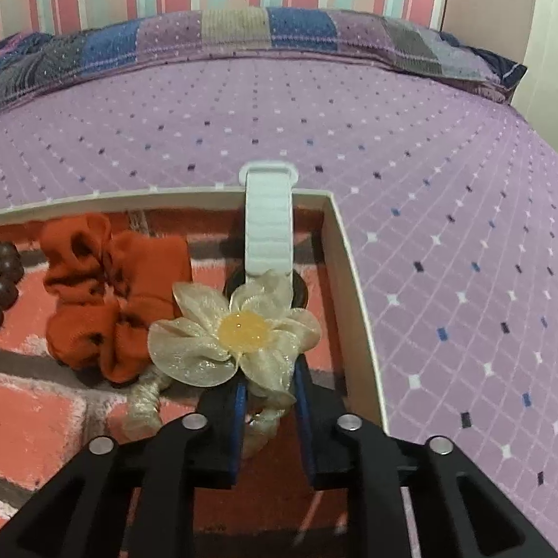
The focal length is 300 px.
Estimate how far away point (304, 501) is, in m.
0.104
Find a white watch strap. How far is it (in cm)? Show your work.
Position in the image: (268, 224)
Endpoints: (244, 219), (293, 219)
Size in pixels = 293 - 244 = 49 px
Physical size: about 2.1 cm
Depth = focal length * physical size / size in pixels = 300 * 2.1 / 49 = 12.9 cm
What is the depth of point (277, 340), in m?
0.105
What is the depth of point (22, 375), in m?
0.125
